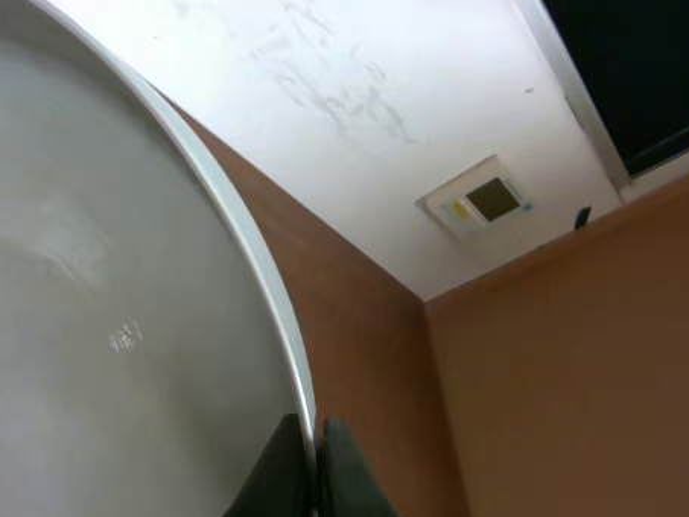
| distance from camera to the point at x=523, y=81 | 25 in |
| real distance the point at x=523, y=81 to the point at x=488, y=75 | 2 in |
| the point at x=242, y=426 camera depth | 4 in |
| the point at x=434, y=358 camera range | 35 in |
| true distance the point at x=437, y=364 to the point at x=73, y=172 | 33 in |
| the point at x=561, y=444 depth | 28 in |
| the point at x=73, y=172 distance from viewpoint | 4 in |
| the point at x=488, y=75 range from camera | 25 in |
